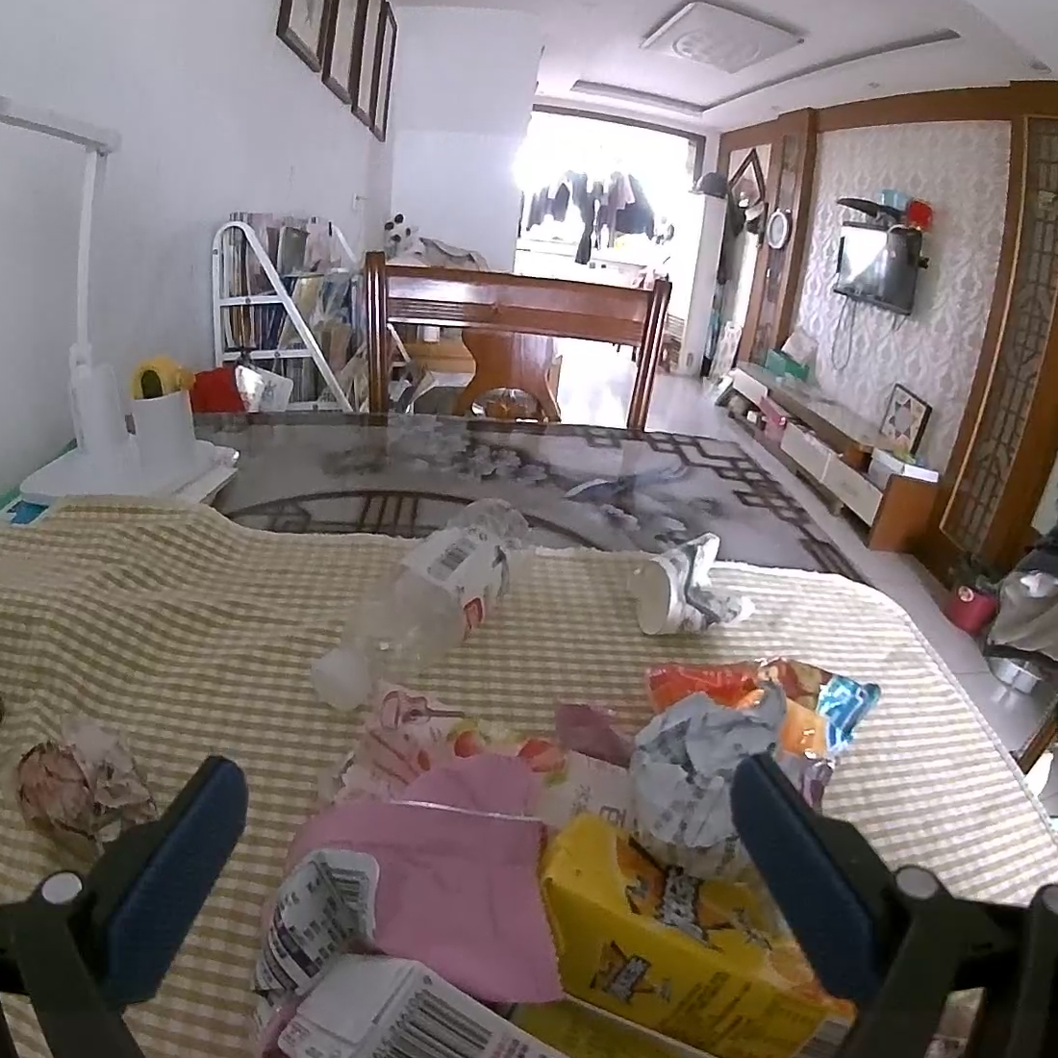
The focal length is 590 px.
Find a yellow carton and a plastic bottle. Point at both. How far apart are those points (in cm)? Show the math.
Yellow carton: at (677, 954), depth ≈ 14.9 cm
Plastic bottle: at (447, 581), depth ≈ 34.2 cm
Offset in the image plane ≈ 14.3 cm
Depth offset = 34.2 - 14.9 = 19.3 cm
Total distance = √(offset in the image plane² + depth offset²) = √(14.3² + 19.3²) = 24.0 cm
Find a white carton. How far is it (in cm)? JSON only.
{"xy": [410, 1049], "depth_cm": 11.1}
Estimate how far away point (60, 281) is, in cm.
48.8
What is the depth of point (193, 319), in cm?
93.4
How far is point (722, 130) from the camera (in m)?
3.821
